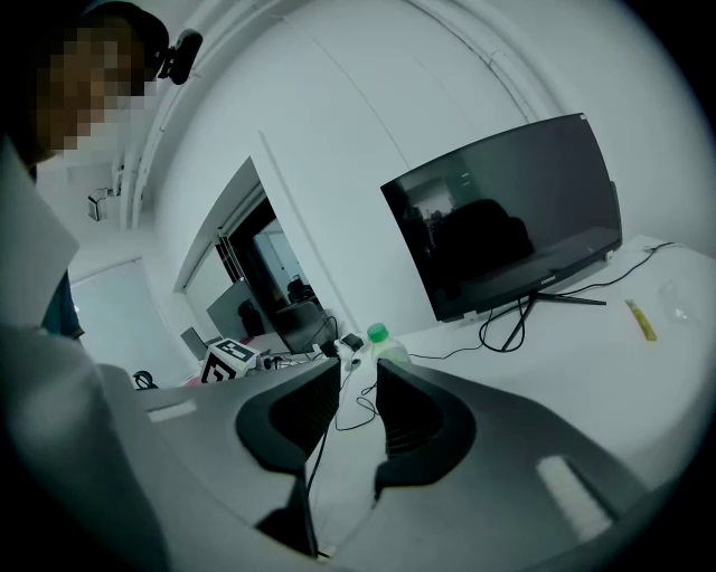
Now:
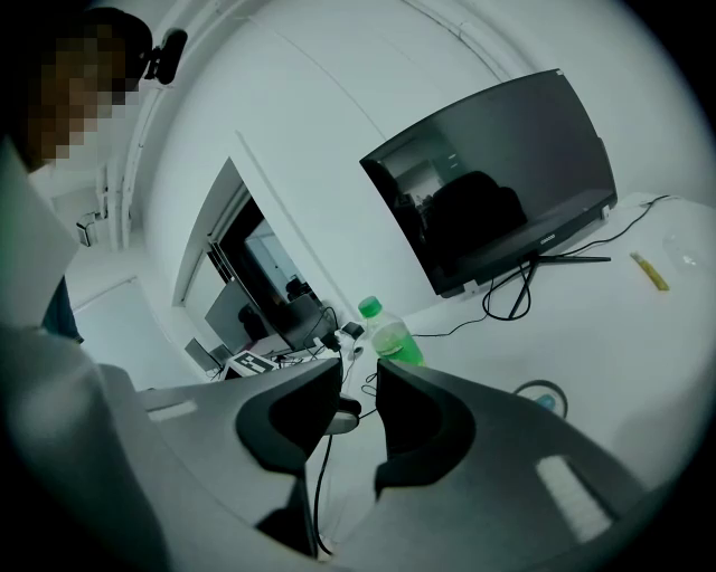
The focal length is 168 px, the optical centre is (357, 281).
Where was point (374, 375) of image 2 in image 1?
[370, 388]
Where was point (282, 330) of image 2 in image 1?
[282, 330]
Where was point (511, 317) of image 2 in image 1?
[504, 350]
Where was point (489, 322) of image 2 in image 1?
[483, 351]
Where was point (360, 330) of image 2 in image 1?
[360, 343]
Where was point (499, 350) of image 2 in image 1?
[489, 379]
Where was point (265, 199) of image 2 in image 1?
[280, 202]
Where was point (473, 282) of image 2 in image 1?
[473, 311]
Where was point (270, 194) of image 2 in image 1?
[285, 198]
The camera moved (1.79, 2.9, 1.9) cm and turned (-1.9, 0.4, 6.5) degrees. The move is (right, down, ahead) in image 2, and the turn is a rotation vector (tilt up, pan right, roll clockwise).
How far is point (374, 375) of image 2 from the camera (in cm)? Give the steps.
Same point in image 1: (370, 388)
Lens distortion: too large to triangulate
Estimated depth ~ 42.0 cm
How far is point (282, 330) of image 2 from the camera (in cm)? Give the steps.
Same point in image 1: (282, 330)
Lens distortion: small
Corrected for the turn = (282, 330) rotated by (1.9, -0.4, -6.5) degrees = (287, 332)
Disparity in x = 287 - 282 = 5 px, too small to triangulate
Estimated depth ~ 76.4 cm
